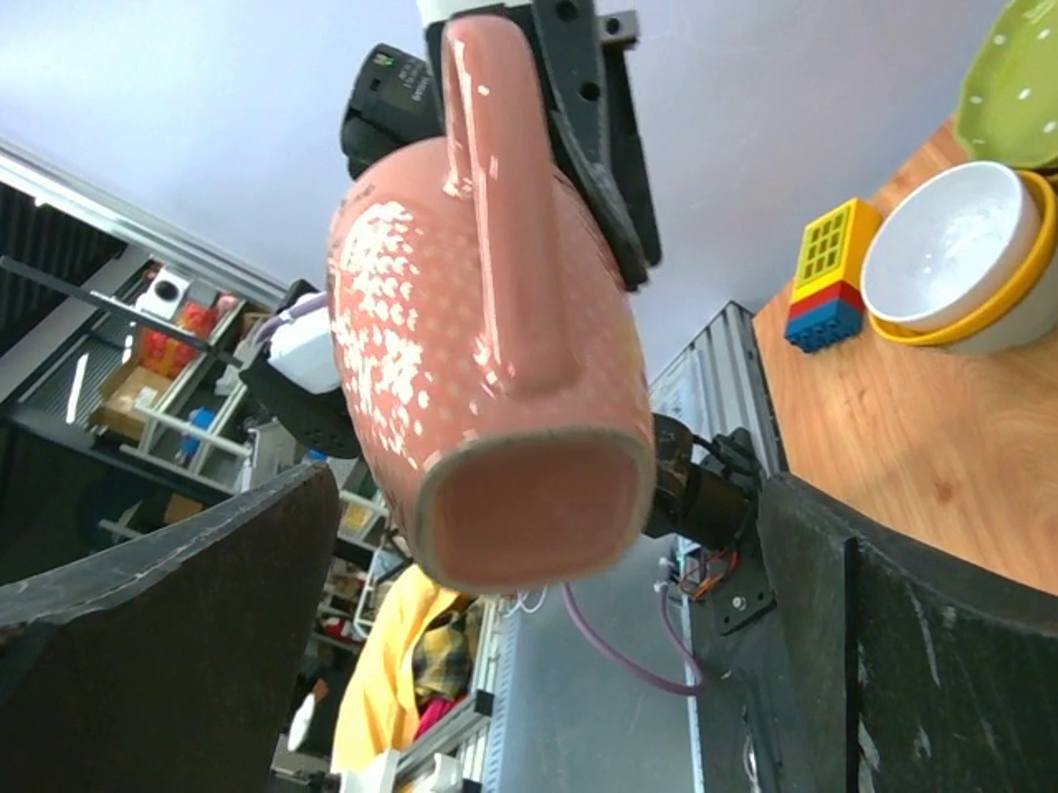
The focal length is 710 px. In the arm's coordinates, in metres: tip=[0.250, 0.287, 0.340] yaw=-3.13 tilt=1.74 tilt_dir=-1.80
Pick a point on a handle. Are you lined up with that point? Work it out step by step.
Handle: pixel (496, 128)
Where the gripper would land if lowered vertically: (546, 478)
Gap right in the image ~ 0.048 m, after correcting for the viewing angle (in raw pixels, the point is left of the landing spot)
Gap up in the image ~ 0.023 m
Image right, in the arm's axes = (cos(yaw), sin(yaw)) = (cos(-3.13), sin(-3.13)) = (-1.000, -0.012)
Image up, in the arm's axes = (-sin(yaw), cos(yaw)) = (0.012, -1.000)
Move = gap right * image right + gap up * image up = 0.048 * (-1.000, -0.012) + 0.023 * (0.012, -1.000) = (-0.048, -0.024) m
New position = tip + move = (0.250, 0.287) + (-0.048, -0.024) = (0.202, 0.263) m
Length of the move = sqrt((-0.048)**2 + (-0.024)**2) = 0.054 m
Lined up (within 0.02 m)? 0.054 >= 0.02, so no
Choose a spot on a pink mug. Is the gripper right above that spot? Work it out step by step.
Pink mug: pixel (491, 367)
Where the gripper would land if lowered vertically: (546, 478)
Gap right in the image ~ 0.017 m, after correcting for the viewing angle (in raw pixels, the point is left of the landing spot)
Gap up in the image ~ -0.001 m
Image right, in the arm's axes = (cos(yaw), sin(yaw)) = (cos(-3.13), sin(-3.13)) = (-1.000, -0.012)
Image up, in the arm's axes = (-sin(yaw), cos(yaw)) = (0.012, -1.000)
Move = gap right * image right + gap up * image up = 0.017 * (-1.000, -0.012) + (-0.001) * (0.012, -1.000) = (-0.017, 0.001) m
New position = tip + move = (0.250, 0.287) + (-0.017, 0.001) = (0.233, 0.288) m
Length of the move = sqrt((-0.017)**2 + 0.001**2) = 0.017 m
Lined up (within 0.02 m)? 0.017 < 0.02, so yes
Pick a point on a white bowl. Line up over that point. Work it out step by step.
White bowl: pixel (954, 240)
Where the gripper would land if lowered vertically: (546, 478)
Gap right in the image ~ 0.085 m
Gap up in the image ~ 0.315 m
Image right, in the arm's axes = (cos(yaw), sin(yaw)) = (cos(-3.13), sin(-3.13)) = (-1.000, -0.012)
Image up, in the arm's axes = (-sin(yaw), cos(yaw)) = (0.012, -1.000)
Move = gap right * image right + gap up * image up = 0.085 * (-1.000, -0.012) + 0.315 * (0.012, -1.000) = (-0.081, -0.316) m
New position = tip + move = (0.250, 0.287) + (-0.081, -0.316) = (0.169, -0.029) m
Length of the move = sqrt((-0.081)**2 + (-0.316)**2) = 0.326 m
Lined up to begin with (within 0.02 m)? 0.326 >= 0.02, so no
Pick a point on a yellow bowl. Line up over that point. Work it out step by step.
Yellow bowl: pixel (974, 322)
Where the gripper would land if lowered vertically: (546, 478)
Gap right in the image ~ 0.059 m
Gap up in the image ~ 0.245 m
Image right, in the arm's axes = (cos(yaw), sin(yaw)) = (cos(-3.13), sin(-3.13)) = (-1.000, -0.012)
Image up, in the arm's axes = (-sin(yaw), cos(yaw)) = (0.012, -1.000)
Move = gap right * image right + gap up * image up = 0.059 * (-1.000, -0.012) + 0.245 * (0.012, -1.000) = (-0.056, -0.246) m
New position = tip + move = (0.250, 0.287) + (-0.056, -0.246) = (0.194, 0.041) m
Length of the move = sqrt((-0.056)**2 + (-0.246)**2) = 0.252 m
Lined up to begin with (within 0.02 m)? 0.252 >= 0.02, so no
